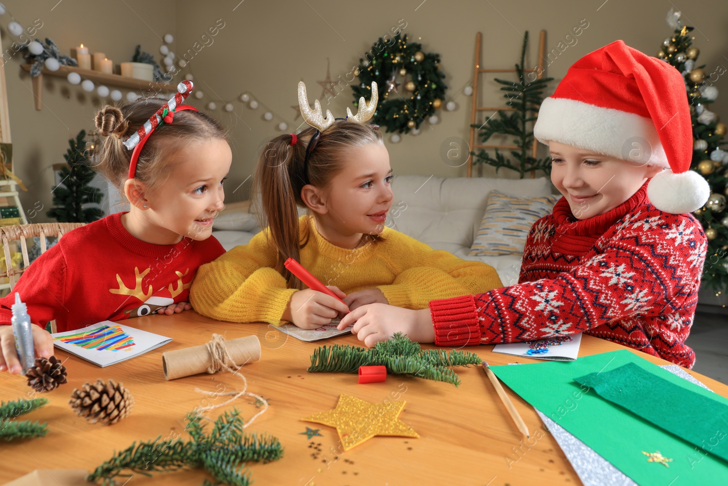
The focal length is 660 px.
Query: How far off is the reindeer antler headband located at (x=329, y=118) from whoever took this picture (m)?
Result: The depth is 1.171 m.
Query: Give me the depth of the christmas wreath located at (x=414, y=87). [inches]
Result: The christmas wreath located at (x=414, y=87) sits about 127.4 in away.
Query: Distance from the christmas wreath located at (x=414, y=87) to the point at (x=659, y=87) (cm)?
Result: approx 241.6 cm
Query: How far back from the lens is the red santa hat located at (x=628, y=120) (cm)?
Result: Its depth is about 91.8 cm.
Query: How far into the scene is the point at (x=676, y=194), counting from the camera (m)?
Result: It's roughly 0.869 m from the lens.
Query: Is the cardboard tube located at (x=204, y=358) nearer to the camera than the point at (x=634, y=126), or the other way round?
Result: The cardboard tube located at (x=204, y=358) is nearer.
